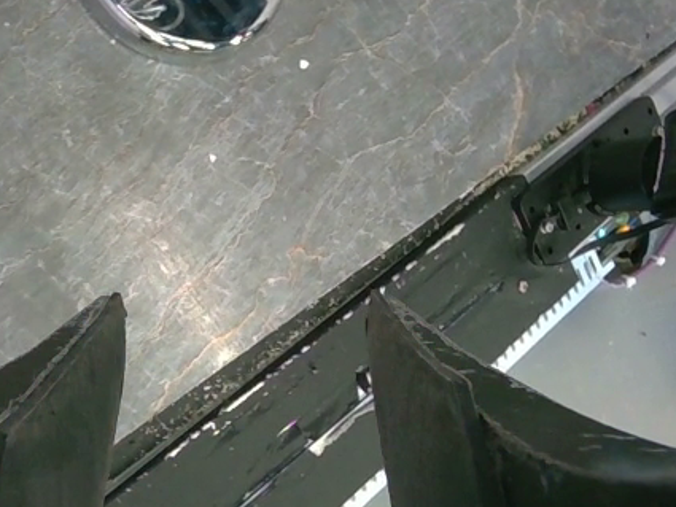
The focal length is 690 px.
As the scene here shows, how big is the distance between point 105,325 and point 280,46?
0.383 m

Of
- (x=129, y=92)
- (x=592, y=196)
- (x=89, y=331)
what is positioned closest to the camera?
(x=89, y=331)

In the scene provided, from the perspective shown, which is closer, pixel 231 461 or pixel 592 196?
pixel 231 461

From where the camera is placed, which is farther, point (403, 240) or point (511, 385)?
point (403, 240)

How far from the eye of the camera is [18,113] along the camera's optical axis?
38.1 centimetres

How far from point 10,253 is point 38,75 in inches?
4.21

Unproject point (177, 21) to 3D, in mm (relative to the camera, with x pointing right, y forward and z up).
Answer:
(-100, 413, 144)

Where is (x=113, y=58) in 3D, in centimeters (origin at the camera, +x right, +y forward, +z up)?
(-14.0, 41.0, 12.2)

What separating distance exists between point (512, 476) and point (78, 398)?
2.56 inches

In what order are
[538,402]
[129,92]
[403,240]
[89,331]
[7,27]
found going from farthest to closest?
[403,240], [129,92], [7,27], [89,331], [538,402]

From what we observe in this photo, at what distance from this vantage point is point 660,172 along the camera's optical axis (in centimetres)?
54.3

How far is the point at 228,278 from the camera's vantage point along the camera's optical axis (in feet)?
1.497

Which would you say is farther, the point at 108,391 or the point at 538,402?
the point at 108,391

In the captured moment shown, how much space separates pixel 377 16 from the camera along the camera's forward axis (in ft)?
1.694

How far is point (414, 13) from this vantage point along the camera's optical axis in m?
0.535

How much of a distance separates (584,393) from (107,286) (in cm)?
43.4

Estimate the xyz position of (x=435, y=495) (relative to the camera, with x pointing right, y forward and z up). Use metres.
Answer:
(0.013, 0.099, -0.033)

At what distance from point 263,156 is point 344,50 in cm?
10.5

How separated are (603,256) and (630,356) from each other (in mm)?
99

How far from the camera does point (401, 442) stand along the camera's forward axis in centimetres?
11.9

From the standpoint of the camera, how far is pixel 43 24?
38.6 cm

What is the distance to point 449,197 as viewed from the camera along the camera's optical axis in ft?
1.829

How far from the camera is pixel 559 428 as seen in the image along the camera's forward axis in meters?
0.082
